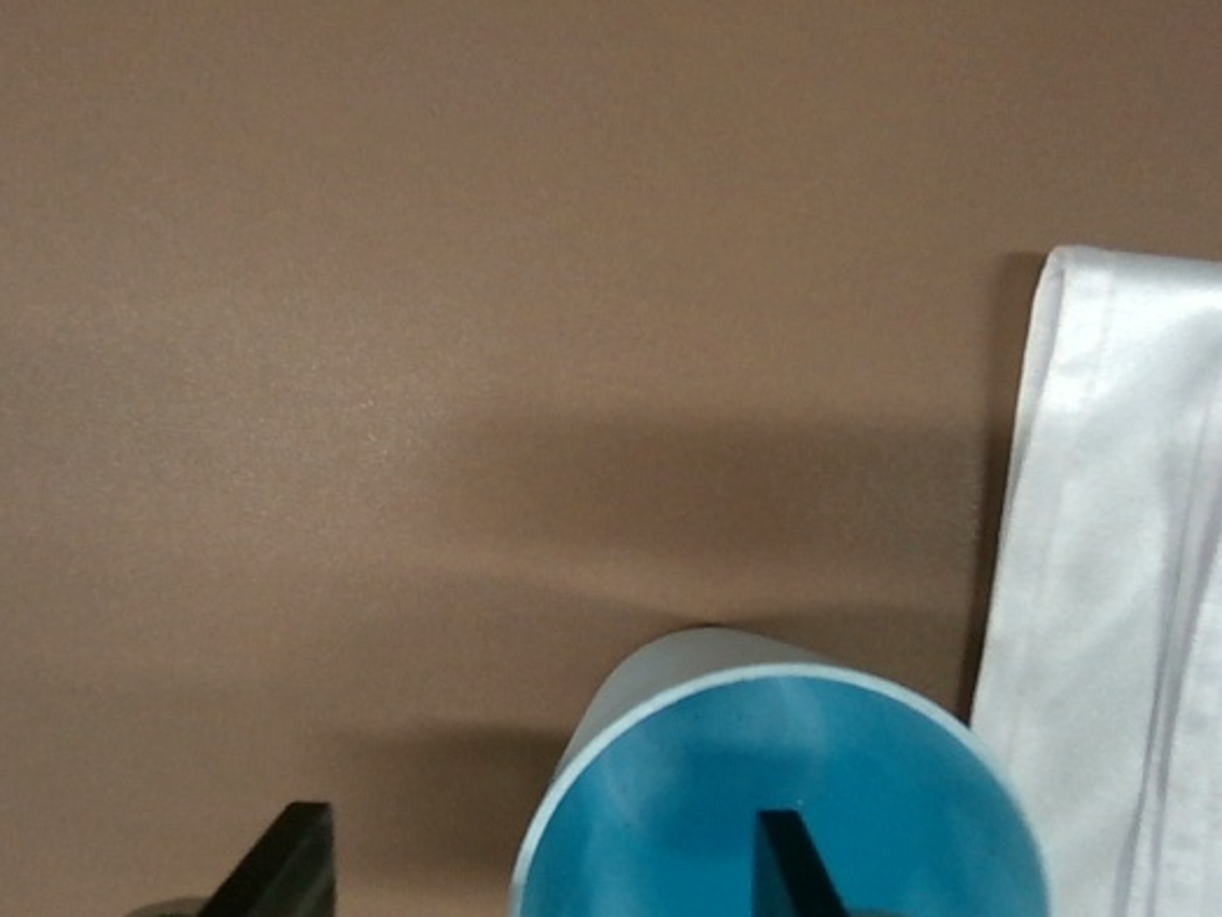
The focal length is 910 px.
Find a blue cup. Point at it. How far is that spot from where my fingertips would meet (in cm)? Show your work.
Where the fingertips would meet: at (542, 865), depth: about 16.4 cm
Blue cup: at (719, 724), depth: about 20.5 cm
Ahead = object depth - fingertip depth = 20.5 - 16.4 = 4.1 cm
Right of the fingertips: about 3.8 cm
Down from the fingertips: about -1.7 cm
Total distance = sqrt(ahead^2 + right^2 + down^2) = sqrt(4.1^2 + 3.8^2 + (-1.7)^2) = 5.8 cm
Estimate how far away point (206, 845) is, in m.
0.206
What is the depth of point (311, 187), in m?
0.197
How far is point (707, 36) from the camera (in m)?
0.195
